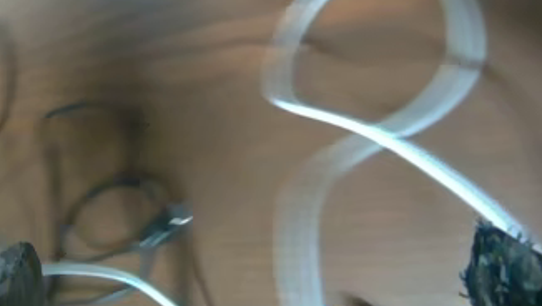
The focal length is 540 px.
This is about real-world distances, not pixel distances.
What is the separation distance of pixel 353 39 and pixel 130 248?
18.0 cm

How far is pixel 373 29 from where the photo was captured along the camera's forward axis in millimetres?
234

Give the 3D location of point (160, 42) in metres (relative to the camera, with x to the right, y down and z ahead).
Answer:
(-0.066, -0.067, 0.316)

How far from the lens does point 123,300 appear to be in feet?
1.055

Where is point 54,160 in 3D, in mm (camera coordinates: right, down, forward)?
(-153, 5, 376)

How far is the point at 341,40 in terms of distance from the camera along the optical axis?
24.4 centimetres

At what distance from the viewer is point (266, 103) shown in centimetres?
26.7

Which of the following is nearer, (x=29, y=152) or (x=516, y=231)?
(x=516, y=231)

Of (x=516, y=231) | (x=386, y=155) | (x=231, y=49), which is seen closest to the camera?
(x=516, y=231)

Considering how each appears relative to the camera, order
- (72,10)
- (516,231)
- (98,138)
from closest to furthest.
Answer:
(516,231) → (98,138) → (72,10)

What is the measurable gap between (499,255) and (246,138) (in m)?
0.185

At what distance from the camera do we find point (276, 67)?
0.264 meters

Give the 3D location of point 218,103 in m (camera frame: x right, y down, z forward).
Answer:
(-0.028, -0.027, 0.286)

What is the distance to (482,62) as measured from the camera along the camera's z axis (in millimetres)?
207

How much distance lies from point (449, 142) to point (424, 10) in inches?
2.16

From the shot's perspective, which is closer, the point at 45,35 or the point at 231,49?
the point at 231,49

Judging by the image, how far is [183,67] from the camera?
0.994ft

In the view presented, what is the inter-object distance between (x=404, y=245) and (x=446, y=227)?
1.9 cm

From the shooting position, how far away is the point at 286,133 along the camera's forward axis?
0.851 ft

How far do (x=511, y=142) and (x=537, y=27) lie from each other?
0.043m

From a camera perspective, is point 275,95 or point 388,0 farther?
point 275,95

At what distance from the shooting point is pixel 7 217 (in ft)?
1.337

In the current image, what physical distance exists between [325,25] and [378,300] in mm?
122
